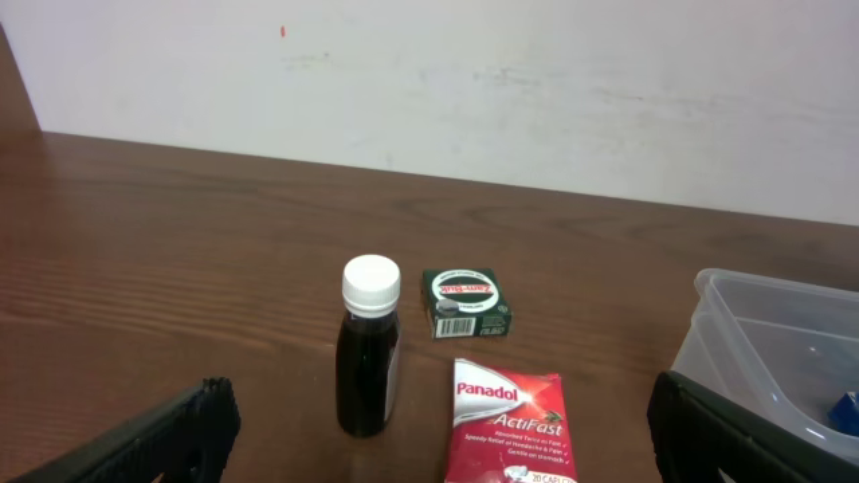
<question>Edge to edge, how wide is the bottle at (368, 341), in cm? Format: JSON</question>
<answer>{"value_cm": 3.3}</answer>
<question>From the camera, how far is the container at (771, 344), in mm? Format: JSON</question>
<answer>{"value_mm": 313}</answer>
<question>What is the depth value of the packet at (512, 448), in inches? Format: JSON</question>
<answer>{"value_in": 9.2}</answer>
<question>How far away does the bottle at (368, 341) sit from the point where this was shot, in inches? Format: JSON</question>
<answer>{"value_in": 9.0}</answer>
